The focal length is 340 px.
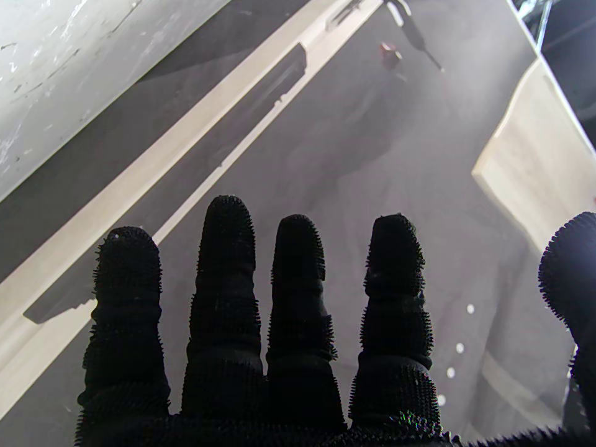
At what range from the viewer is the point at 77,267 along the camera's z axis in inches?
16.42

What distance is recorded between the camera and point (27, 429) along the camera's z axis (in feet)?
1.200

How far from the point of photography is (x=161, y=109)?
503 millimetres

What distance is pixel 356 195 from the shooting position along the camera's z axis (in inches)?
25.85

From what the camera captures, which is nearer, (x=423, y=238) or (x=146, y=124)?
(x=146, y=124)

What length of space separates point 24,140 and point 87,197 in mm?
100

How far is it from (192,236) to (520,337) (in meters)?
0.822

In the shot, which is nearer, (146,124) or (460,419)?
(146,124)

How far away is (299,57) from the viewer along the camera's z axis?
0.635m

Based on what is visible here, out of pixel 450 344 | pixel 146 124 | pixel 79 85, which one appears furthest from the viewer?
pixel 450 344

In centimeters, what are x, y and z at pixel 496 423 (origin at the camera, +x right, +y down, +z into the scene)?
(45.0, 45.1, 75.8)

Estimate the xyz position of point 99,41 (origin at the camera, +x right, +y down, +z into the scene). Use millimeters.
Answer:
(-200, -183, 341)

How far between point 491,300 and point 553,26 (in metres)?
3.366

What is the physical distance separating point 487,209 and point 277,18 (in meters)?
0.637

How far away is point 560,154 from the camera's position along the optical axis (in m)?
1.010

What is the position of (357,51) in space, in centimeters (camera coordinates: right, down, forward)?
(12.1, -35.3, 69.9)

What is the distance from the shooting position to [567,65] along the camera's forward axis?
2.921m

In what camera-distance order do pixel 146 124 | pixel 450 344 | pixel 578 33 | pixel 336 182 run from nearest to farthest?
1. pixel 146 124
2. pixel 336 182
3. pixel 450 344
4. pixel 578 33

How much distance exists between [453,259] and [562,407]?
1.797ft

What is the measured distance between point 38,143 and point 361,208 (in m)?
0.505

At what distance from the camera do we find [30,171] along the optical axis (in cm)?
40.5

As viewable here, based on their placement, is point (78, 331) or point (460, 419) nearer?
point (78, 331)

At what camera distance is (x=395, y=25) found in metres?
0.755
